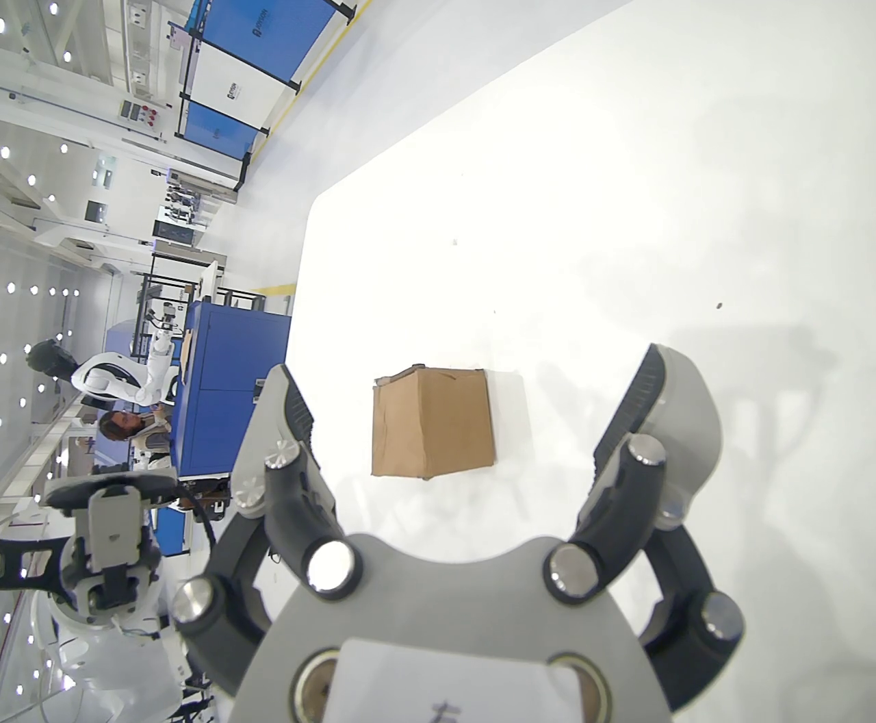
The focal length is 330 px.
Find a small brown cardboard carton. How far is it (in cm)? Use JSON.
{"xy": [432, 426], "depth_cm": 26.2}
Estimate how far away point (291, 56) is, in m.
3.527
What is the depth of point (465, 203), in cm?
36.4
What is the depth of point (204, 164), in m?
4.629
